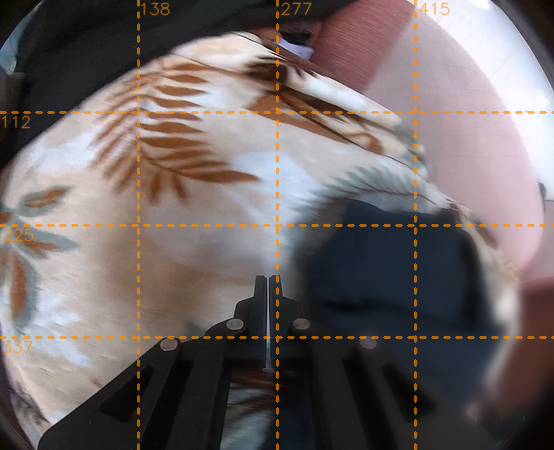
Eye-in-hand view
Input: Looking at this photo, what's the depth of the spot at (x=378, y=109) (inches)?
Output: 7.3 inches
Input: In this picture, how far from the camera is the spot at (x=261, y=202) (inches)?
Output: 5.8 inches
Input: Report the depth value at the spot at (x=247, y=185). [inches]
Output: 5.8 inches
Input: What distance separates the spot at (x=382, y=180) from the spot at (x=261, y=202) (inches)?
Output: 5.9 inches
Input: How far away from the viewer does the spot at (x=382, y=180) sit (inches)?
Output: 8.3 inches
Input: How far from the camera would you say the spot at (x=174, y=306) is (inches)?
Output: 4.5 inches
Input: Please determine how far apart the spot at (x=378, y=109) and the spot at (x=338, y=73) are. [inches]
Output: 3.2 inches
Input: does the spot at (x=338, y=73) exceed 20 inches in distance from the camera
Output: no
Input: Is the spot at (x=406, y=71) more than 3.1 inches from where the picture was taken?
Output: yes
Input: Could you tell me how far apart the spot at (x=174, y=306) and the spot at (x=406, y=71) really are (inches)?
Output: 13.3 inches
